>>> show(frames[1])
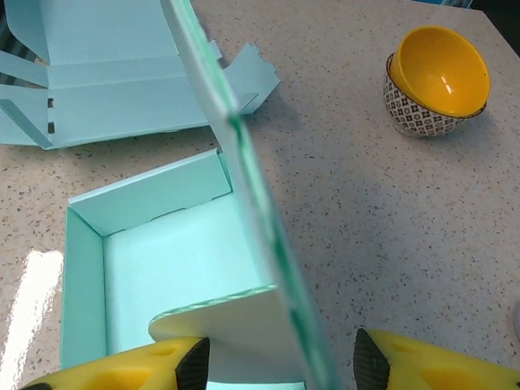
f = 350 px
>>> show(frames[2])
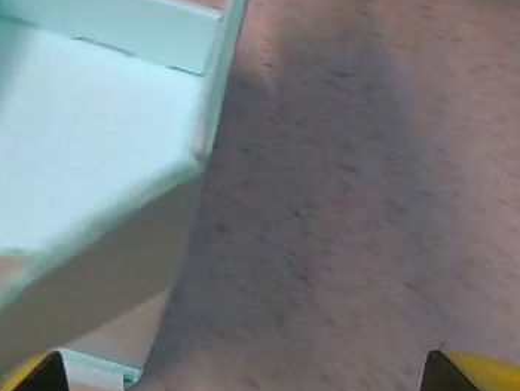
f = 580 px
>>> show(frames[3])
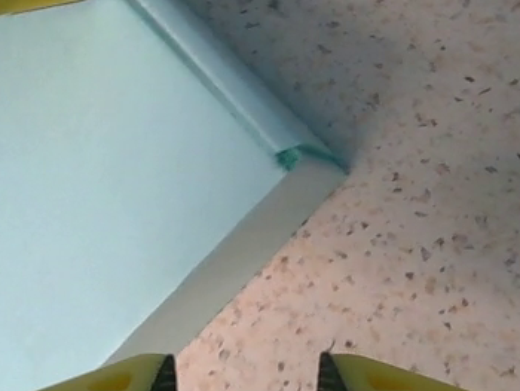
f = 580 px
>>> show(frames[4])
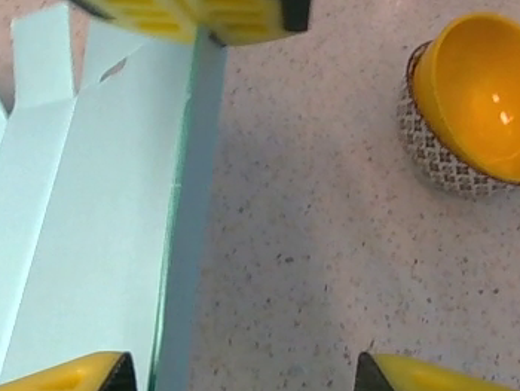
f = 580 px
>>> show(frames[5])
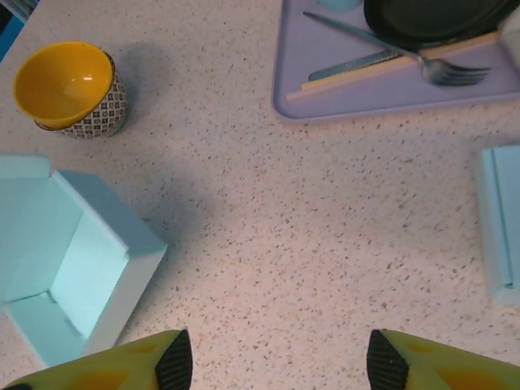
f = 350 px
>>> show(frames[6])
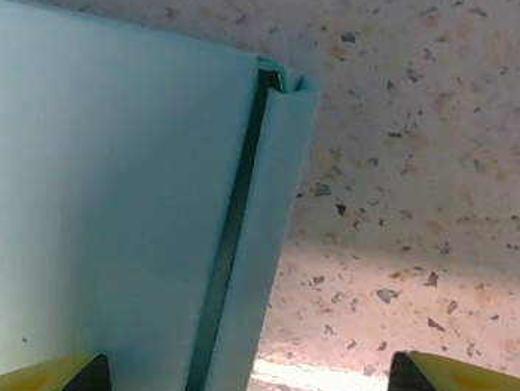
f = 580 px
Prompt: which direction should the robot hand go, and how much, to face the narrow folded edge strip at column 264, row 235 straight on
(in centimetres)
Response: Right by 0.3 cm / up by 2.0 cm.

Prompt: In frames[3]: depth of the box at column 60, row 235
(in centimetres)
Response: 14.8 cm.

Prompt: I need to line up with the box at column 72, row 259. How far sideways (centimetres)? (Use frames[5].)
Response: Left by 20.2 cm.

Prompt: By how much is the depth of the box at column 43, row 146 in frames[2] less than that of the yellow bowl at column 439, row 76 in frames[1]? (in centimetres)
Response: 16.3 cm.

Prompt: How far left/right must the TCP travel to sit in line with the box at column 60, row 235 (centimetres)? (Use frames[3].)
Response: Left by 4.7 cm.

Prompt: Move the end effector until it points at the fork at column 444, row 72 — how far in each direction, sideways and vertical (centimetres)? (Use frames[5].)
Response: Right by 15.5 cm / up by 5.1 cm.

